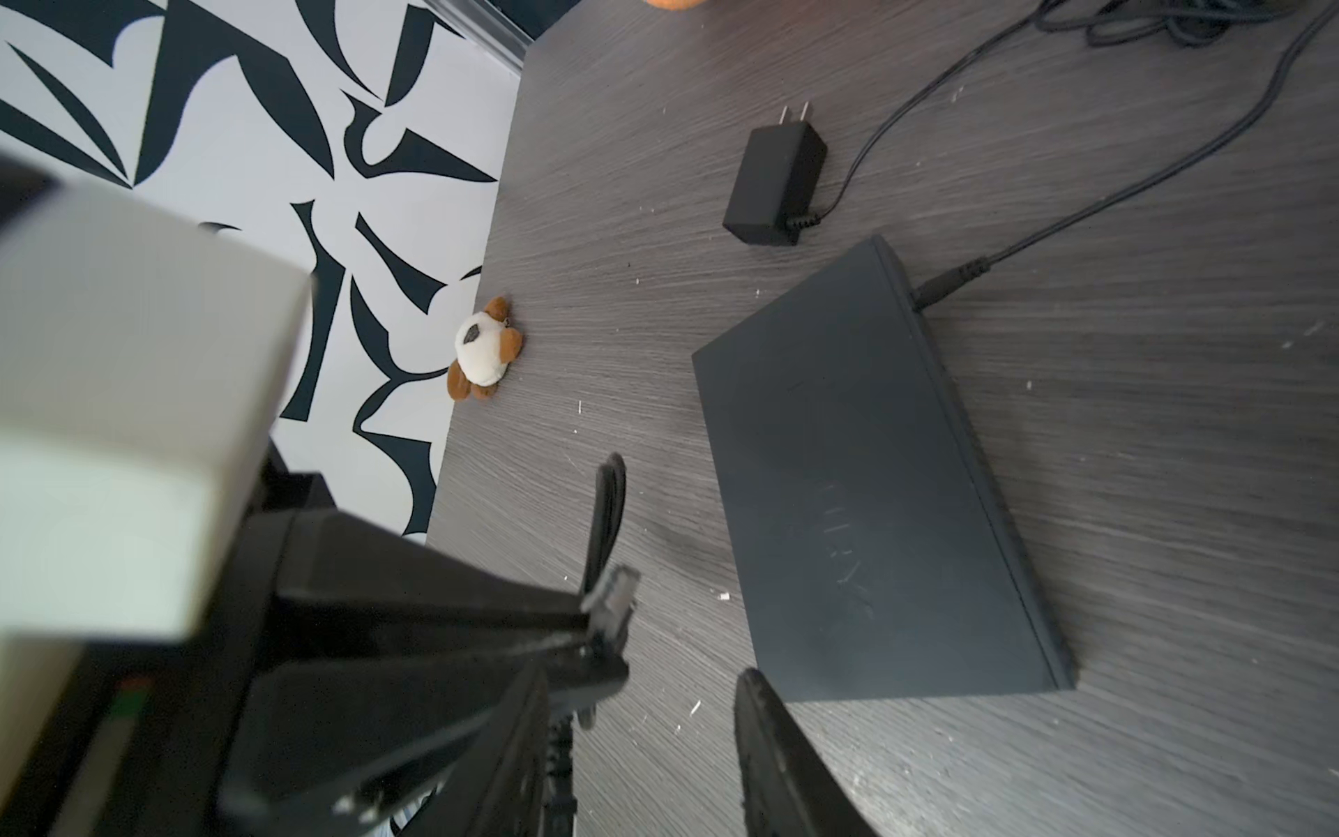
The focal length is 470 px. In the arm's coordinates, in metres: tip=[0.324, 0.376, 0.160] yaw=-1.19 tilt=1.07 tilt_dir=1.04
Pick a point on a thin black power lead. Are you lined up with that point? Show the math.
Thin black power lead: at (950, 280)
Spot straight below the gripper: (875, 638)
Offset right in the picture ≈ 0.043 m
Offset up in the picture ≈ 0.121 m
Picture right, in the arm's axes = (cos(yaw), sin(yaw)) = (cos(-1.19), sin(-1.19)) = (0.372, -0.928)
Picture up, in the arm's axes = (-sin(yaw), cos(yaw)) = (0.928, 0.372)
Move = offset right × picture right + offset up × picture up = 0.043 × (0.372, -0.928) + 0.121 × (0.928, 0.372) = (0.128, 0.005) m
Goal = tip + move = (0.324, 0.376) + (0.128, 0.005) = (0.452, 0.381) m
Distance to move = √(0.128² + 0.005²) = 0.128 m
Lined up (within 0.02 m)? 0.128 ≥ 0.02, so no
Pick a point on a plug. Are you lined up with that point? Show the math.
Plug: at (783, 152)
Spot straight below the gripper: (875, 638)
Offset right in the picture ≈ -0.011 m
Offset up in the picture ≈ 0.209 m
Picture right, in the arm's axes = (cos(yaw), sin(yaw)) = (cos(-1.19), sin(-1.19)) = (0.372, -0.928)
Picture up, in the arm's axes = (-sin(yaw), cos(yaw)) = (0.928, 0.372)
Move = offset right × picture right + offset up × picture up = -0.011 × (0.372, -0.928) + 0.209 × (0.928, 0.372) = (0.190, 0.088) m
Goal = tip + move = (0.324, 0.376) + (0.190, 0.088) = (0.514, 0.464) m
Distance to move = √(0.190² + 0.088²) = 0.209 m
Lined up (within 0.02 m)? 0.209 ≥ 0.02, so no
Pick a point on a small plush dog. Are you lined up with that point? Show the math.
Small plush dog: at (490, 341)
Spot straight below the gripper: (875, 638)
Offset right in the picture ≈ -0.315 m
Offset up in the picture ≈ 0.220 m
Picture right, in the arm's axes = (cos(yaw), sin(yaw)) = (cos(-1.19), sin(-1.19)) = (0.372, -0.928)
Picture up, in the arm's axes = (-sin(yaw), cos(yaw)) = (0.928, 0.372)
Move = offset right × picture right + offset up × picture up = -0.315 × (0.372, -0.928) + 0.220 × (0.928, 0.372) = (0.087, 0.374) m
Goal = tip + move = (0.324, 0.376) + (0.087, 0.374) = (0.411, 0.750) m
Distance to move = √(0.087² + 0.374²) = 0.384 m
Lined up (within 0.02 m)? 0.384 ≥ 0.02, so no
